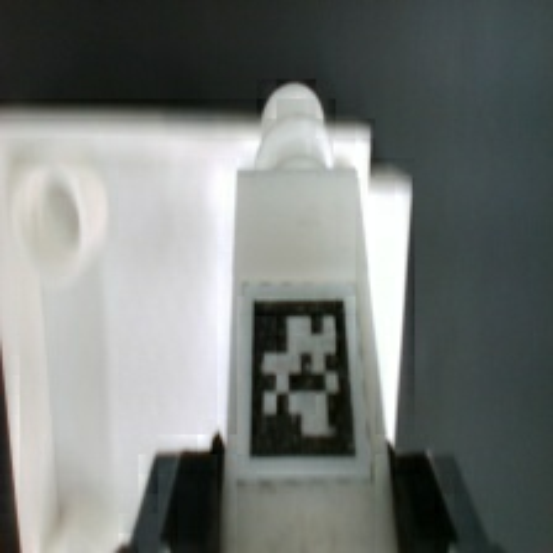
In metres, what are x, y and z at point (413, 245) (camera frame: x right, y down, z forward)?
(0.073, -0.008, 0.214)

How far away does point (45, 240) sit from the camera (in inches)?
7.81

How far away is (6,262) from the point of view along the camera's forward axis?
190mm

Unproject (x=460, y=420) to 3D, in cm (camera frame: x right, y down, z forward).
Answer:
(10.8, 5.0, 23.5)

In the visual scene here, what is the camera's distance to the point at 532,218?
216mm

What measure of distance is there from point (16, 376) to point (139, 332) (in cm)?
6.7

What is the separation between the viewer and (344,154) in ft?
0.62

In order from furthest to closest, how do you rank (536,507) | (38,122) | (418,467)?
1. (536,507)
2. (38,122)
3. (418,467)

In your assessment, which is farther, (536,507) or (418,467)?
(536,507)

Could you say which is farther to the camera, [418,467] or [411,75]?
[411,75]

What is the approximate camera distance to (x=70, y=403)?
0.705ft

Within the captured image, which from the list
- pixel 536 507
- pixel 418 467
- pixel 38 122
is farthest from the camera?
pixel 536 507

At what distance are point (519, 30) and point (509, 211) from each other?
5.3cm

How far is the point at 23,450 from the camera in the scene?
0.20 m

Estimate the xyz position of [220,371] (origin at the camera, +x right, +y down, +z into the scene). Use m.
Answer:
(-0.033, 0.031, 0.218)

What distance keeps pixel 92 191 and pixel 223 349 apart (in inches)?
3.19

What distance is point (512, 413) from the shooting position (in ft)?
0.77

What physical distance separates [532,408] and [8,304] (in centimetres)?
29.4

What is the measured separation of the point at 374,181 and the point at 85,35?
0.15m

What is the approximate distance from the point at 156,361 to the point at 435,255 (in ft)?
0.52

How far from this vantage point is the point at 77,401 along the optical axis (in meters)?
0.21

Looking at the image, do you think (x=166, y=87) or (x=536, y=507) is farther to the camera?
(x=536, y=507)

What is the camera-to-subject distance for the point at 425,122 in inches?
8.02
